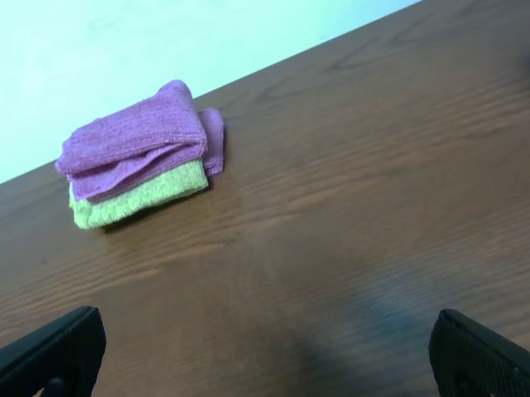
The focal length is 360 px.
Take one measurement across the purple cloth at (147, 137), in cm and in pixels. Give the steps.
True size ≈ 19.2 cm
Endpoints: (59, 159), (222, 120)
Size in the image = √((222 - 59)² + (159 - 120)²) = 168 px
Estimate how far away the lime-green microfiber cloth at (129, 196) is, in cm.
37.1
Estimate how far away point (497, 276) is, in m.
0.228
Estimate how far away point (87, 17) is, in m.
0.511
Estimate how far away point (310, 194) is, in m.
0.339
